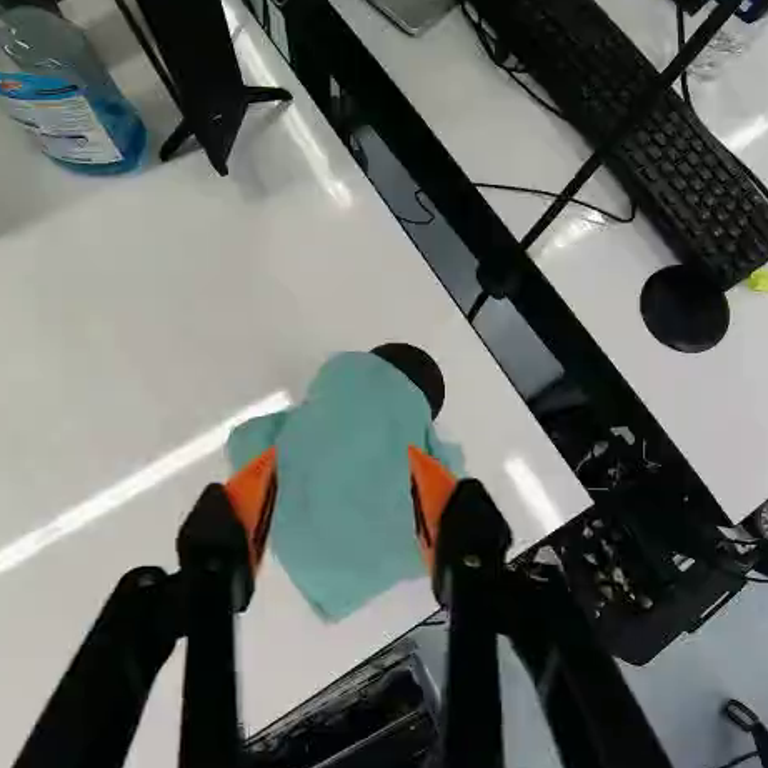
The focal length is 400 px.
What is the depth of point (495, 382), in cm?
38.7
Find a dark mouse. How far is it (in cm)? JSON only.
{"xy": [685, 309], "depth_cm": 39.3}
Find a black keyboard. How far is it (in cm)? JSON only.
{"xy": [645, 137], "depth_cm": 39.2}
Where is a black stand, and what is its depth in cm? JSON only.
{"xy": [205, 77], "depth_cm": 30.8}
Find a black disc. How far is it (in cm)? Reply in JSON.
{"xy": [415, 370], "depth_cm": 38.6}
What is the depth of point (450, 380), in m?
0.388
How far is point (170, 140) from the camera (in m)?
0.405
